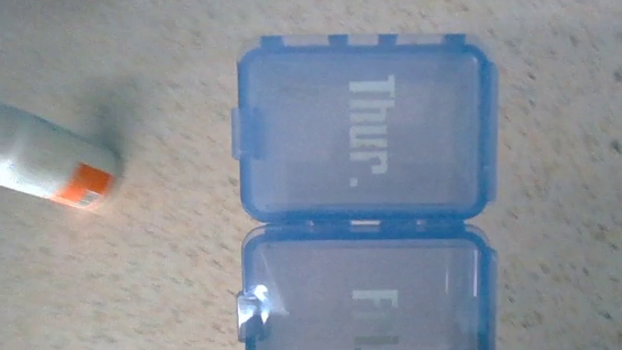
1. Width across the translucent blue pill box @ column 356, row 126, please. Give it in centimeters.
That'd be about 2.7 centimeters.
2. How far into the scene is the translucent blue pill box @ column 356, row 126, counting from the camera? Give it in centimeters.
Close to 6.7 centimeters.
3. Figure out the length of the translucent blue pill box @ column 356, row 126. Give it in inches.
Looks like 1.6 inches.
